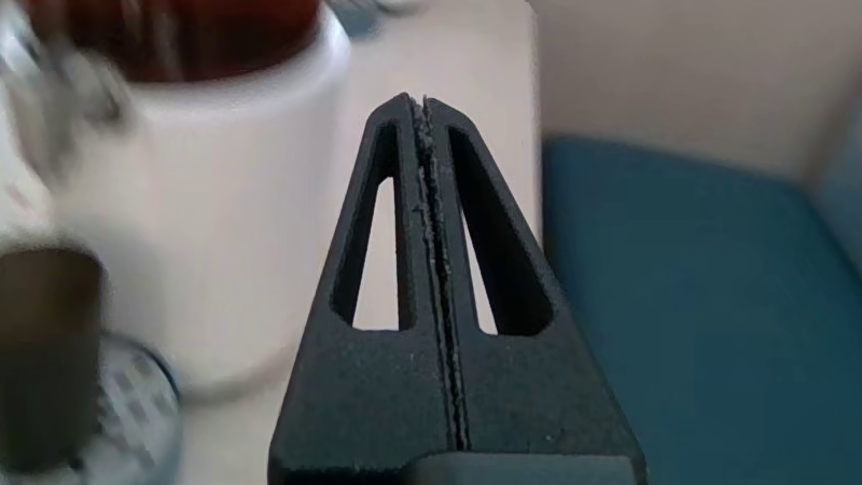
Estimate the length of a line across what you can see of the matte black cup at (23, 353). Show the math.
Physical span: about 12.0 cm
Edges: (23, 247), (23, 472)
Span in the image = 472 - 247 = 225 px
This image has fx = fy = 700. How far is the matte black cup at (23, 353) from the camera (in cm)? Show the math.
Depth = focal length * physical span / span in the image = 700 * 12.0 / 225 = 37.3 cm
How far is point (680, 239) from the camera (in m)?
1.155
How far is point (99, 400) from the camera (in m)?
0.389
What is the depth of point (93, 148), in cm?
36.0
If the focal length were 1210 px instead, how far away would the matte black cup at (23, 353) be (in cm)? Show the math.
Depth = focal length * physical span / span in the image = 1210 * 12.0 / 225 = 64.5 cm
